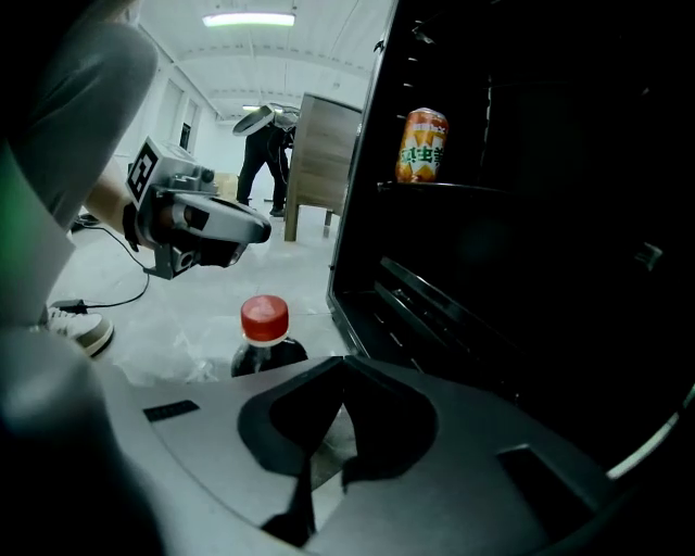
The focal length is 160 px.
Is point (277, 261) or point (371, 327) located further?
point (277, 261)

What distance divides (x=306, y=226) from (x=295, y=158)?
71.3 cm

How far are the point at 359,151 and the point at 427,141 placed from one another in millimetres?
100

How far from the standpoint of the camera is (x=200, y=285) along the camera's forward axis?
1.144ft

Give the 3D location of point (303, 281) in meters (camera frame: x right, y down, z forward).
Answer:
(-0.128, 0.018, 0.479)

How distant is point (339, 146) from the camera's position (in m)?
0.71

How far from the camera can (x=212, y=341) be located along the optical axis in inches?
8.74

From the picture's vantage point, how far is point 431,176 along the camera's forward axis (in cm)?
19.0

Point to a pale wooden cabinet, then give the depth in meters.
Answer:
(321, 163), 0.723 meters

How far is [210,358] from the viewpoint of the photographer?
19.4 centimetres

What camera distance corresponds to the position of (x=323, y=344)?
0.28 m

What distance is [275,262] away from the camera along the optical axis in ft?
1.87

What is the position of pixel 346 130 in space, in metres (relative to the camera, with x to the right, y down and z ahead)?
(0.003, -0.745, 0.679)

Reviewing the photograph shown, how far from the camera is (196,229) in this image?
0.12 metres

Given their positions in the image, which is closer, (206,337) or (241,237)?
(241,237)

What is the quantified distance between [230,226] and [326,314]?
0.886 ft

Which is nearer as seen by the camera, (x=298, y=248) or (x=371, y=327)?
(x=371, y=327)

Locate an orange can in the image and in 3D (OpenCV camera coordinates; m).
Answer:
(422, 144), at (0.101, -0.173, 0.170)

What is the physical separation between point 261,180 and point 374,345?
6407mm
